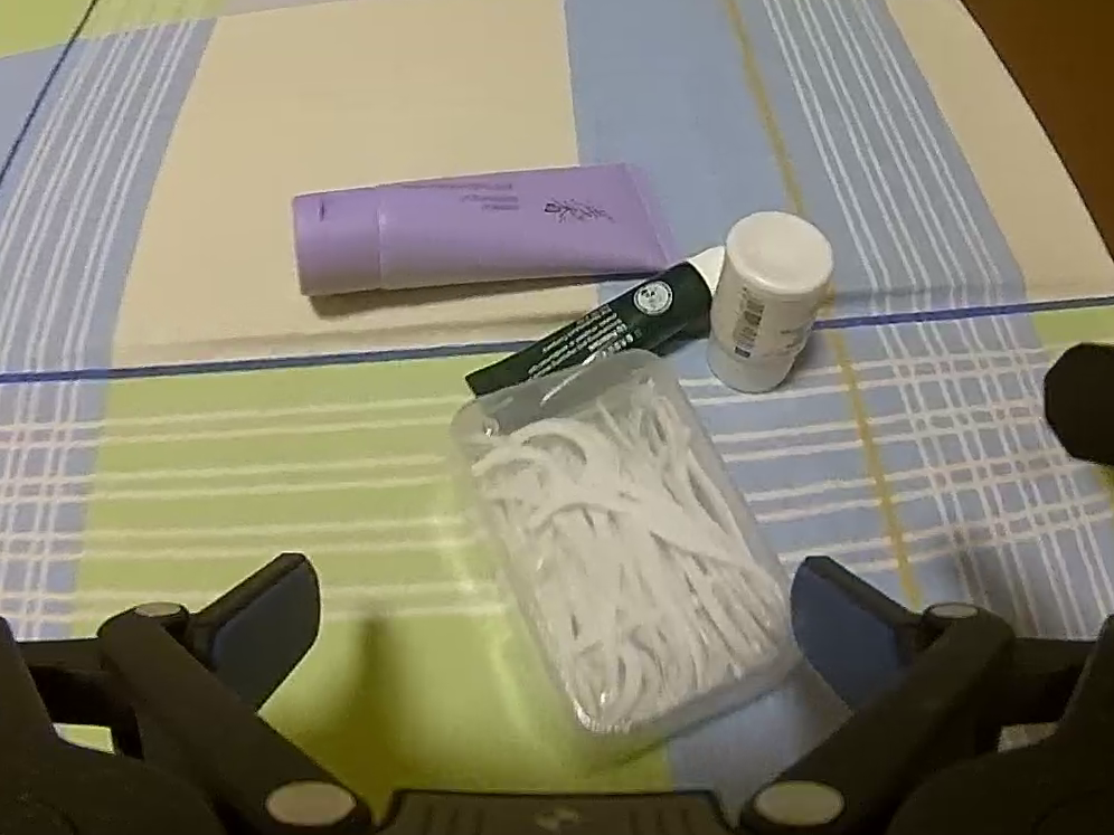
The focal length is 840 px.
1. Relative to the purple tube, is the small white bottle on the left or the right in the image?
Right.
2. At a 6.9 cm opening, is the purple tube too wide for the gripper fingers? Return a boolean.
False
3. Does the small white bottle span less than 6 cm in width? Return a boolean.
True
